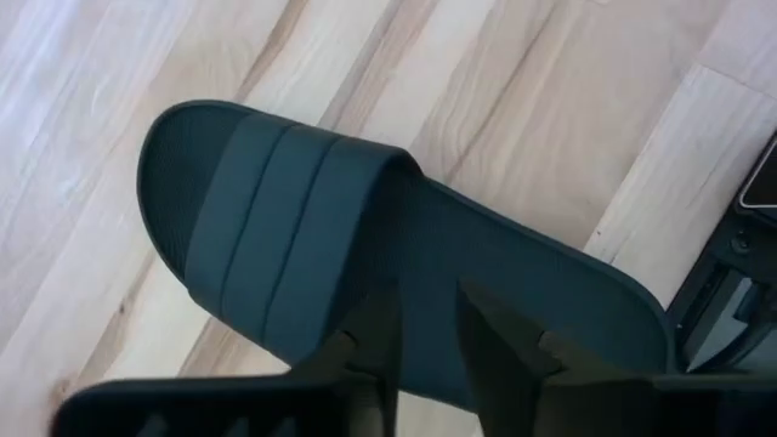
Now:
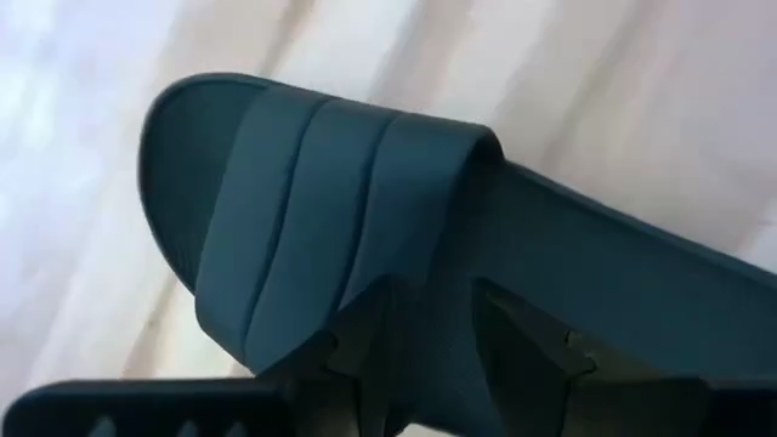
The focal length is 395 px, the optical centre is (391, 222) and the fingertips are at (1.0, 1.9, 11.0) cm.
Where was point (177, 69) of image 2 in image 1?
[167, 95]
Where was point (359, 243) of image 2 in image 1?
[296, 236]
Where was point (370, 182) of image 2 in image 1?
[312, 189]
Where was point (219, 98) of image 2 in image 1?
[209, 120]
